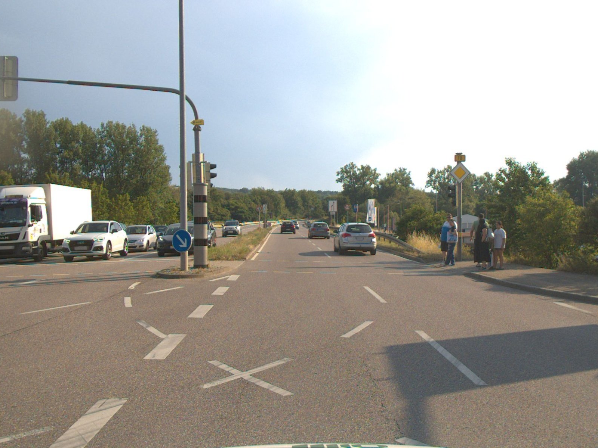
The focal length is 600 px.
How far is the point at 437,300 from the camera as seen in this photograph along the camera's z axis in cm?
1184

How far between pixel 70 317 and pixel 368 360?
515 cm

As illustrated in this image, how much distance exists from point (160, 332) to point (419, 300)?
559 centimetres

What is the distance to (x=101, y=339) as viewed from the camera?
7.79 metres

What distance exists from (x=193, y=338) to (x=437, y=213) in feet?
117

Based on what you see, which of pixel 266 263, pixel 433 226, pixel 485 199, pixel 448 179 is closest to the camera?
pixel 266 263

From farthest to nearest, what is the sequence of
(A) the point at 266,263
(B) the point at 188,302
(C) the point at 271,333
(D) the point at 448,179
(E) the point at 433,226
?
(E) the point at 433,226
(D) the point at 448,179
(A) the point at 266,263
(B) the point at 188,302
(C) the point at 271,333

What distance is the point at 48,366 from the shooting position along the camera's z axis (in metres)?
6.39

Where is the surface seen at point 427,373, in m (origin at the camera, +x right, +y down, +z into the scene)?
(1.31, 1.46, 6.19)

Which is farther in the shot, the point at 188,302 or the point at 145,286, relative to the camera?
the point at 145,286

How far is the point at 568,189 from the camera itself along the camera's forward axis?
2025 centimetres

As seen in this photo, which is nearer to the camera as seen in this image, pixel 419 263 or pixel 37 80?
pixel 37 80

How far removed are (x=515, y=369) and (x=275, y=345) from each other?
2.80 meters

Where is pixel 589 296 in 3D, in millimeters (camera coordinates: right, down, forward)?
(5897, 1399, 12186)

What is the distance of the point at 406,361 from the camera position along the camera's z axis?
21.9 ft

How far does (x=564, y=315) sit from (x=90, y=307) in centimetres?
812

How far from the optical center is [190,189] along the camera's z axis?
18.7 m

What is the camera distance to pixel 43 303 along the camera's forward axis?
11.3m

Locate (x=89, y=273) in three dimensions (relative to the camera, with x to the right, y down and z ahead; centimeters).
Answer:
(-628, 143, 1821)

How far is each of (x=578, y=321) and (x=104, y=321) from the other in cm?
734

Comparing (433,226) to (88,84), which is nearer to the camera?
(88,84)

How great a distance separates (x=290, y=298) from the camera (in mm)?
12052

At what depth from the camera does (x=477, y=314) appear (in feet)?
32.8
